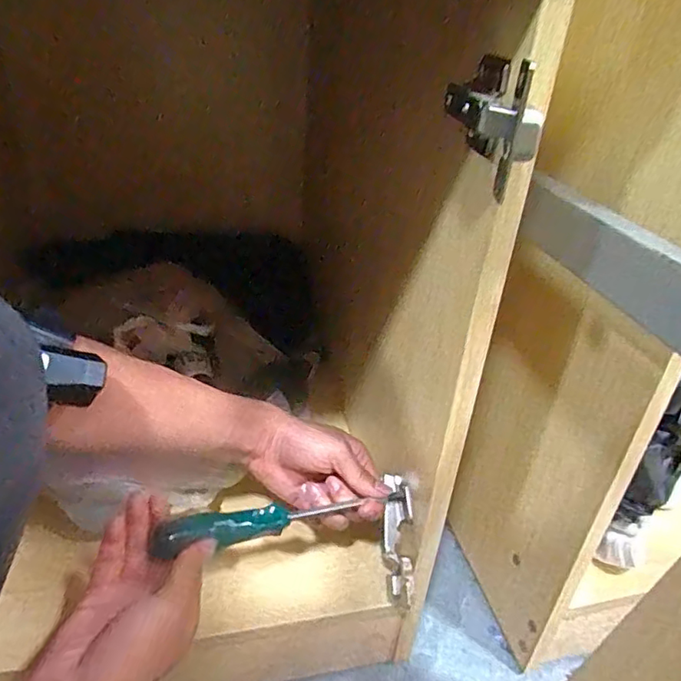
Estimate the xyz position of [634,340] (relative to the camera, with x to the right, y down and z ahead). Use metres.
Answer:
(0.197, -0.001, 0.376)

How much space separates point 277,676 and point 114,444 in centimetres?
26.8

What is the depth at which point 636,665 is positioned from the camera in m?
0.259

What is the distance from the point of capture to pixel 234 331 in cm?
69.9

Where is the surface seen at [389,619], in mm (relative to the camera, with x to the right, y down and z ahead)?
(42, 239, 500)

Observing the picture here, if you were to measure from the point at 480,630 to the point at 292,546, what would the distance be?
22.1cm

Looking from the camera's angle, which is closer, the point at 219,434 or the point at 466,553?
the point at 219,434

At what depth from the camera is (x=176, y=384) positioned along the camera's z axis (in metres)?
0.431

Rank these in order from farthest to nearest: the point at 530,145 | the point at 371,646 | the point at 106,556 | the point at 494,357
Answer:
1. the point at 494,357
2. the point at 371,646
3. the point at 106,556
4. the point at 530,145

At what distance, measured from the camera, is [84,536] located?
506 mm

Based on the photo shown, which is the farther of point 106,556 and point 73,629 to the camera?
point 106,556

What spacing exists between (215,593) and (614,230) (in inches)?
16.28

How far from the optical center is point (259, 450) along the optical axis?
1.532ft

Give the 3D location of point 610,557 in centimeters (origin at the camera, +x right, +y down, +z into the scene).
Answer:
(24.7, 19.7, 52.7)

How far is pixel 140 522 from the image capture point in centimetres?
40.3

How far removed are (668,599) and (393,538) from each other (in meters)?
0.250

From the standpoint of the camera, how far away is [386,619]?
0.501 m

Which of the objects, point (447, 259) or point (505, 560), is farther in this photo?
point (505, 560)

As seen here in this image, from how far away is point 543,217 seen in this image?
37.7cm

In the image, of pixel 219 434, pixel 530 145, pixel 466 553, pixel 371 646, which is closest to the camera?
pixel 530 145

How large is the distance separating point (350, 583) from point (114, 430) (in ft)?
0.802

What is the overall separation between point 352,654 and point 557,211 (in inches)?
16.50

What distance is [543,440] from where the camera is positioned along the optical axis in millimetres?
501
